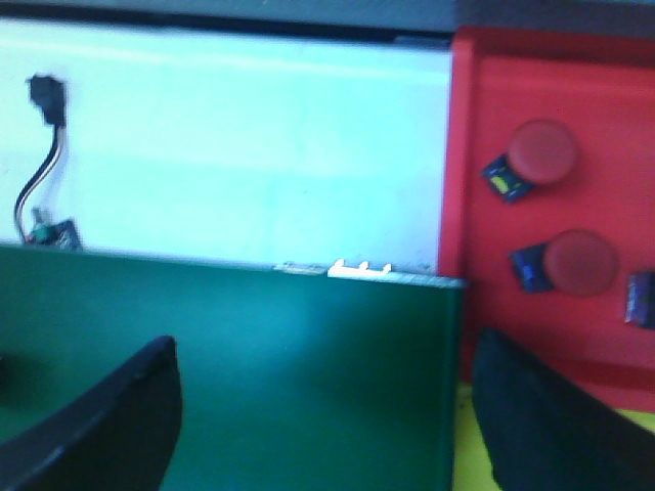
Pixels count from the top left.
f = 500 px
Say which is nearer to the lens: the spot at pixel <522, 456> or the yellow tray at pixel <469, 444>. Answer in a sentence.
From the camera's viewpoint, the closer of the spot at pixel <522, 456> and the yellow tray at pixel <469, 444> is the spot at pixel <522, 456>.
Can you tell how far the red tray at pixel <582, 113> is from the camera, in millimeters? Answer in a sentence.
Relative to the camera, the red tray at pixel <582, 113> sits at a depth of 354 mm.
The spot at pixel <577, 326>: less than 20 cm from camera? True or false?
False.
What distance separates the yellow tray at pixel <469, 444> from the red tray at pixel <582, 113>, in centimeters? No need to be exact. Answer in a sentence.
In the real scene, the yellow tray at pixel <469, 444> and the red tray at pixel <582, 113> are separated by 24 cm, point to point.
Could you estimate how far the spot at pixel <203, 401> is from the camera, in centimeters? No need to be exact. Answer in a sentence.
Measured from the camera, the spot at pixel <203, 401> is 29 cm away.
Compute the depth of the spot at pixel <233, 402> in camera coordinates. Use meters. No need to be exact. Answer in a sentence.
From the viewpoint of this photo, the spot at pixel <233, 402> is 0.29 m away.
